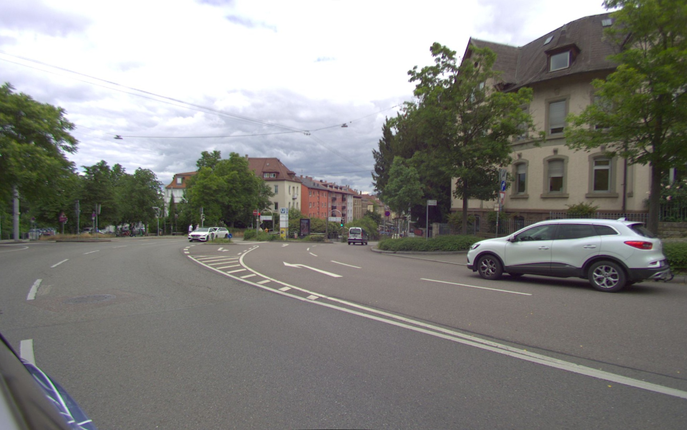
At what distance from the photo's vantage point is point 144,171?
162ft

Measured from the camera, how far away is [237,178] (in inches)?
2161

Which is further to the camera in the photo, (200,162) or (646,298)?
(200,162)

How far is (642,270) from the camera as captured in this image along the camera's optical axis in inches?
289

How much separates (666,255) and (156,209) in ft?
174

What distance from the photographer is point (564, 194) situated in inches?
865

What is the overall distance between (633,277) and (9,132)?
33446 millimetres

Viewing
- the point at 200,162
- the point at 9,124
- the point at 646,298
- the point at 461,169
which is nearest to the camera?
the point at 646,298

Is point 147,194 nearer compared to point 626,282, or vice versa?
point 626,282

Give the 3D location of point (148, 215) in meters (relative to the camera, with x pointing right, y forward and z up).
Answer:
(-25.76, 48.38, -0.20)

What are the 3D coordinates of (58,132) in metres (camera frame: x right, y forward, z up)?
(-19.36, 24.72, 5.48)

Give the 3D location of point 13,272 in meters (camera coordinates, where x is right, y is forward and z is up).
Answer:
(-10.32, 11.34, -1.79)

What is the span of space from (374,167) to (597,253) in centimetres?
2774

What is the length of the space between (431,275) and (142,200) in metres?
46.6

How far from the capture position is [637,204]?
62.2ft

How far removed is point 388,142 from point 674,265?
28151 millimetres

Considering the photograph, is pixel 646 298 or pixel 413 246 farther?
pixel 413 246

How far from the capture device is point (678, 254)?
692cm

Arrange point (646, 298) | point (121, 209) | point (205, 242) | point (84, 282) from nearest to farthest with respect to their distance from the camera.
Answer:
point (646, 298), point (84, 282), point (205, 242), point (121, 209)

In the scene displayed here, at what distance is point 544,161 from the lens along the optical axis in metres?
22.9

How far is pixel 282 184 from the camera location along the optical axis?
7786 centimetres

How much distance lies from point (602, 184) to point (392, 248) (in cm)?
1604

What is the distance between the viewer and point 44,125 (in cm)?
2404
